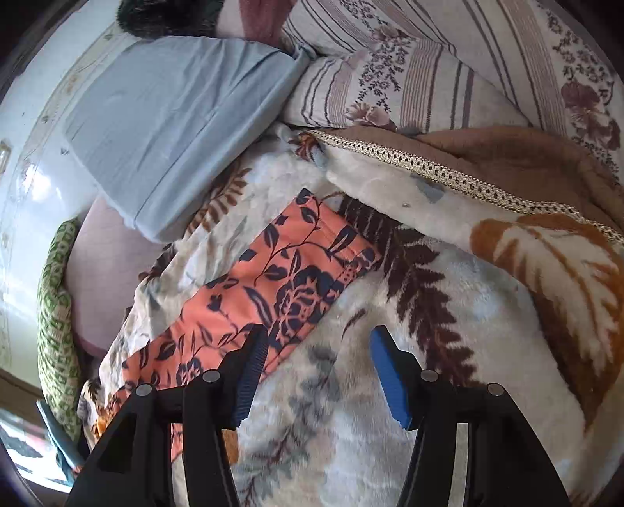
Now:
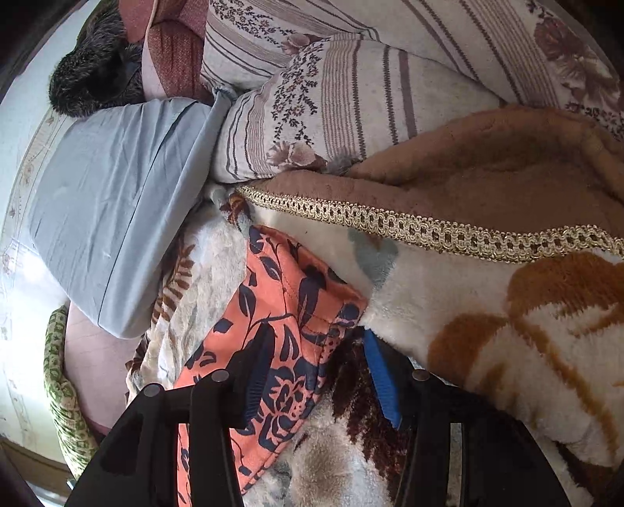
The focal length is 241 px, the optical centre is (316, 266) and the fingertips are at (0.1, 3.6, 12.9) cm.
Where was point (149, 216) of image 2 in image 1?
[222, 130]
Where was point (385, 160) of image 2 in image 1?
[444, 137]
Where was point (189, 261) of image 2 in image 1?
[242, 181]
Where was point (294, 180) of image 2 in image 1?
[371, 132]
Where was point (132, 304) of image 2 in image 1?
[179, 205]
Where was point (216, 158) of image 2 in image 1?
[291, 102]
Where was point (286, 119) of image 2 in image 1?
[371, 87]
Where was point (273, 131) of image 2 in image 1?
[357, 93]
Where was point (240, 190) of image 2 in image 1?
[310, 132]
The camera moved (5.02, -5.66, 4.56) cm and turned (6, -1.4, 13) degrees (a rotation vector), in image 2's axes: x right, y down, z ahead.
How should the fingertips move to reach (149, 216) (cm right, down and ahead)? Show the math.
Same point in image 1: (222, 130)
Lens distortion: too large to triangulate
Estimated depth ≈ 23.5 cm
Right of the camera ≈ -20.2 cm
Down from the camera ≈ -6.1 cm
Offset = (right, down, depth) − fingertips = (-20.2, -6.1, 23.5) − (0.1, 3.6, 12.9) = (-20.3, -9.7, 10.6) cm
Would closing now pinch that exact spot? no
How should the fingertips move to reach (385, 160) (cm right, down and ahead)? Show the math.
Same point in image 1: (444, 137)
Lens distortion: too large to triangulate
Estimated depth ≈ 14.4 cm
Right of the camera ≈ 4.6 cm
Down from the camera ≈ -7.1 cm
Offset = (right, down, depth) − fingertips = (4.6, -7.1, 14.4) − (0.1, 3.6, 12.9) = (4.5, -10.7, 1.5) cm
Would closing now pinch that exact spot? no
